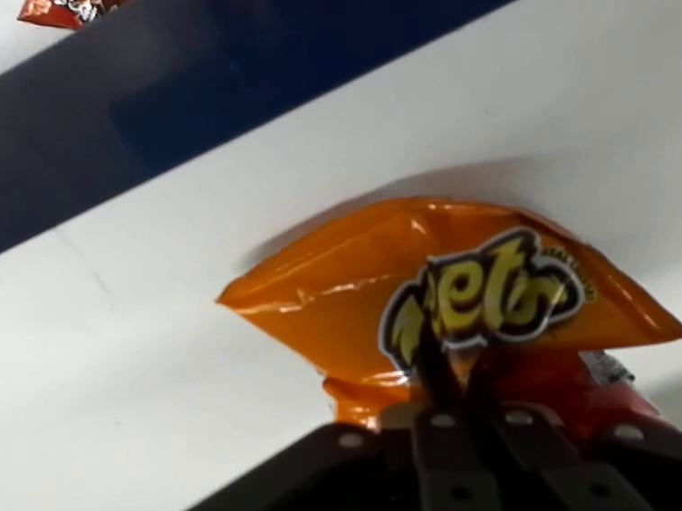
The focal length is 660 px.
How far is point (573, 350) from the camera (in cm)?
14.9
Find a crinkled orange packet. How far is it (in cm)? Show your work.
Location: (472, 268)
Opposite edges: (420, 197), (469, 369)
Size in the image = √((469 − 420)² + (369 − 197)²) = 179 px
True size ≈ 4.0 cm
Distance from the camera = focal length × true size / size in the image = 660 × 4.0 / 179 = 14.7 cm
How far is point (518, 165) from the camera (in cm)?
16.4
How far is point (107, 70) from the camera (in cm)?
17.3
